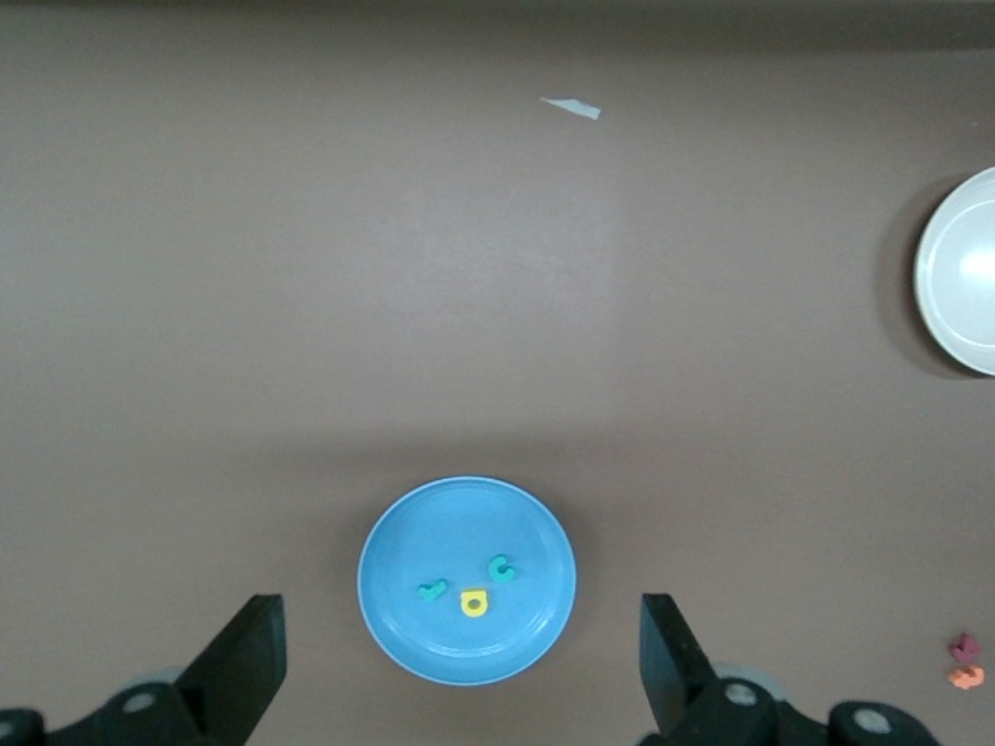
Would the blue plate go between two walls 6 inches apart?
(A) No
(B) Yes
(A) No

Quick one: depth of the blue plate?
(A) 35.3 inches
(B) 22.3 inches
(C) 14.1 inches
(B) 22.3 inches

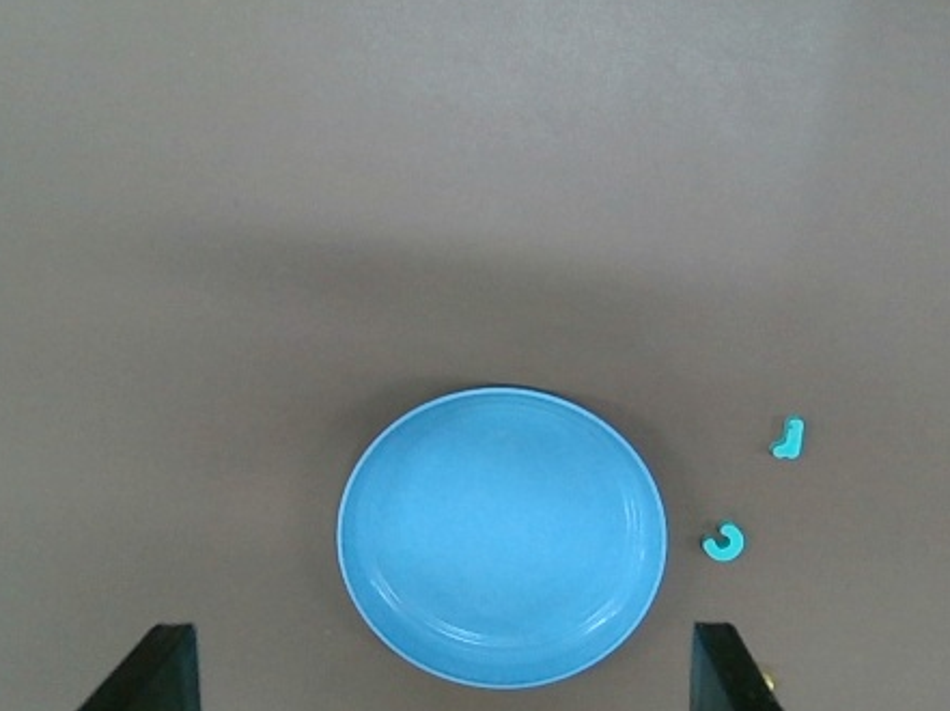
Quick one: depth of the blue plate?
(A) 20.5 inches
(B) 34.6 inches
(A) 20.5 inches

